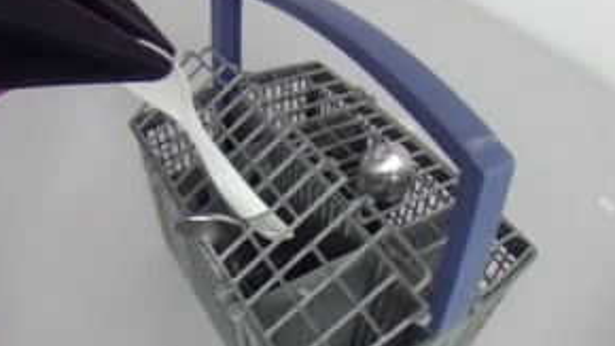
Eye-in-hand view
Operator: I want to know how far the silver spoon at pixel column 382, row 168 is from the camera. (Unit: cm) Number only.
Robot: 23.7
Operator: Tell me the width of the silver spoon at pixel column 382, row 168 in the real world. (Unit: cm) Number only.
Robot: 2.9
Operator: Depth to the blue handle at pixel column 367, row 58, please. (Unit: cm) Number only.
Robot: 16.7
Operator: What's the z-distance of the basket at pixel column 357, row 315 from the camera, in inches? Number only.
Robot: 8.1
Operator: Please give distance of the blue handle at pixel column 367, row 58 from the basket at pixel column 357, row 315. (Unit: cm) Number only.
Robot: 10.6
